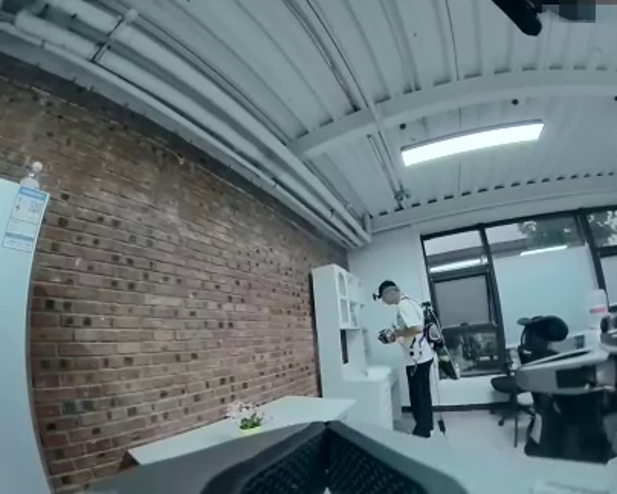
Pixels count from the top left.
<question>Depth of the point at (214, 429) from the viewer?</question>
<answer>approximately 0.92 m</answer>
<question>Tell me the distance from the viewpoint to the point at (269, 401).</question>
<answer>approximately 1.41 m</answer>
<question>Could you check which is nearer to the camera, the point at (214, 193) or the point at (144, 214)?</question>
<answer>the point at (144, 214)</answer>
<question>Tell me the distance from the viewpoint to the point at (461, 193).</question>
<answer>approximately 2.89 m</answer>
